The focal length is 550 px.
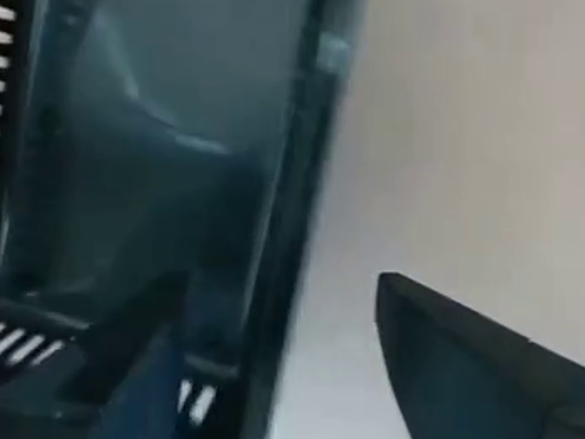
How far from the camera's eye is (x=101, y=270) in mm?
169

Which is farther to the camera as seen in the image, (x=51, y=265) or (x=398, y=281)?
(x=51, y=265)

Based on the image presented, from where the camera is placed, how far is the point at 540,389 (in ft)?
0.215

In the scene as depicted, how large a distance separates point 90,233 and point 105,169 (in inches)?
0.84

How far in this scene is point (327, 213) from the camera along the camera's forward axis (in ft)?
0.541

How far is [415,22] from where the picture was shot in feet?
0.508

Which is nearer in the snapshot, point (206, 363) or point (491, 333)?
point (491, 333)

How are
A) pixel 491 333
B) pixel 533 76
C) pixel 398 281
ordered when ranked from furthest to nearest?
pixel 533 76 → pixel 398 281 → pixel 491 333

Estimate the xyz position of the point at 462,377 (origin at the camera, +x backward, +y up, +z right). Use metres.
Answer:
(-0.077, -0.021, 0.023)

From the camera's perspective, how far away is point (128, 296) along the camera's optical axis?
0.170 meters

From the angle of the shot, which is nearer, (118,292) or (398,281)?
(398,281)

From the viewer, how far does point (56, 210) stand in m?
0.168

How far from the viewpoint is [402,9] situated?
154 mm

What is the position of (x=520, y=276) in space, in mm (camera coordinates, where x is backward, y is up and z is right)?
(-162, -16, 64)

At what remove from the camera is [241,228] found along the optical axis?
0.163m

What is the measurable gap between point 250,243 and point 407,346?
78 millimetres

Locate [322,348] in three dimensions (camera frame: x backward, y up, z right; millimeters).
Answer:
(-171, -39, 9)

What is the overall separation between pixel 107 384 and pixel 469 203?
12.4 cm

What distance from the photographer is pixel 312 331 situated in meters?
0.171

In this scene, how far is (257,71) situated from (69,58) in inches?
2.31

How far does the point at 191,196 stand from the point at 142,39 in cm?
4.9

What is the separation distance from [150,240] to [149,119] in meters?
0.037

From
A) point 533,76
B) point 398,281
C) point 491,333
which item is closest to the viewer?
point 491,333
